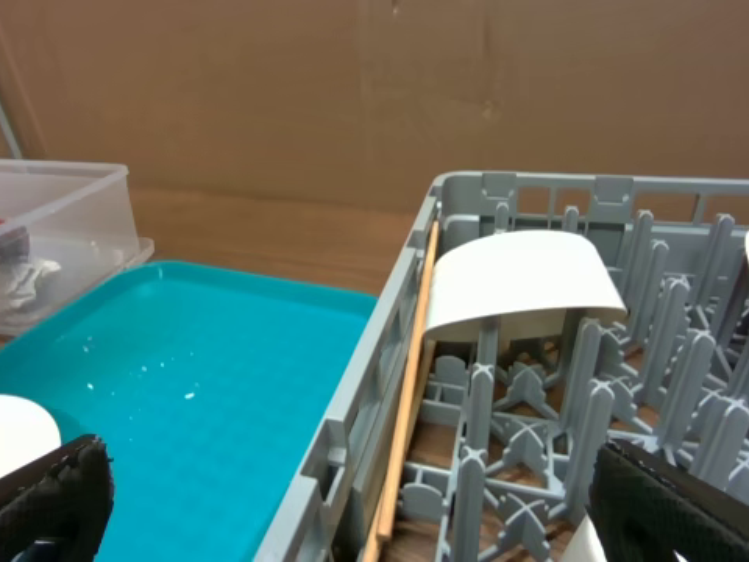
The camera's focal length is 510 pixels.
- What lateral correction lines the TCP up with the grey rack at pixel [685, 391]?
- 17.4 cm right
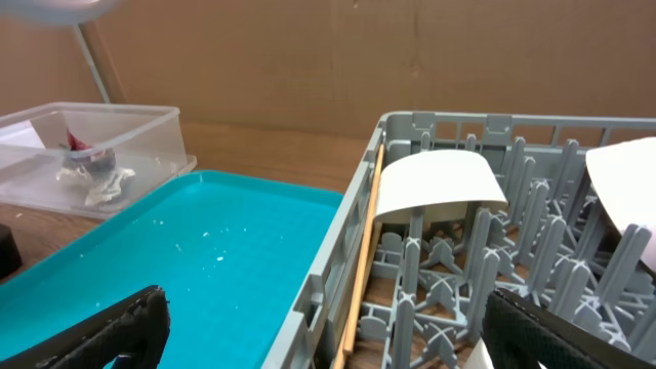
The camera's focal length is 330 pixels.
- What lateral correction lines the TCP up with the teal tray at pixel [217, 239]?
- 13.1 cm left
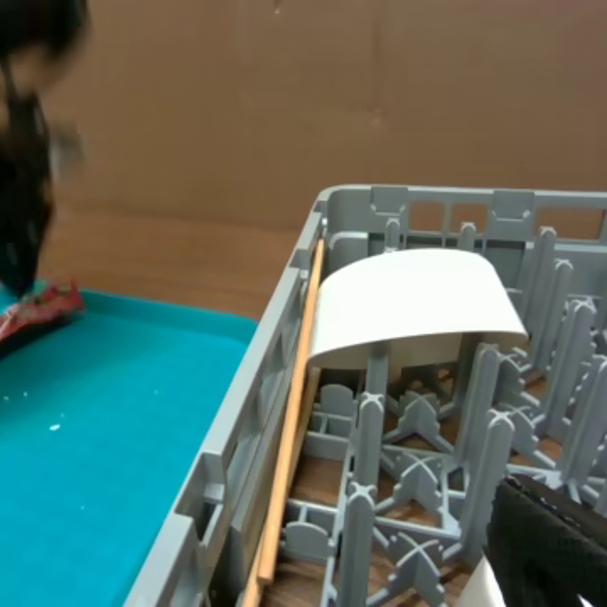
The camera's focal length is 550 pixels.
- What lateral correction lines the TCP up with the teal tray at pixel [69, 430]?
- 10.7 cm left
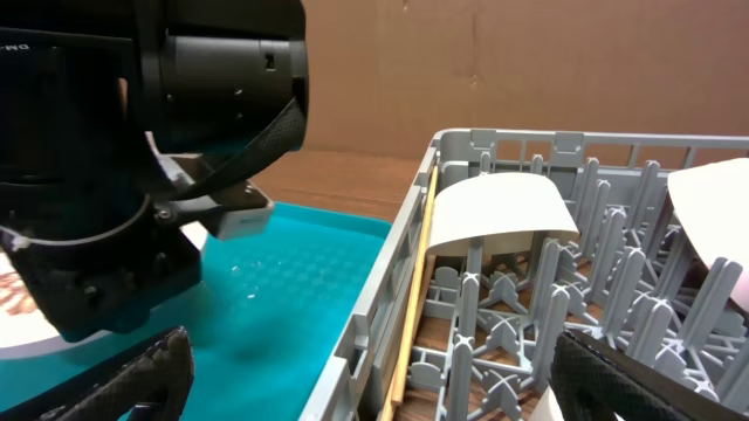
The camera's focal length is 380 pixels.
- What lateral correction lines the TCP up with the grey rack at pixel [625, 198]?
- 28.3 cm right
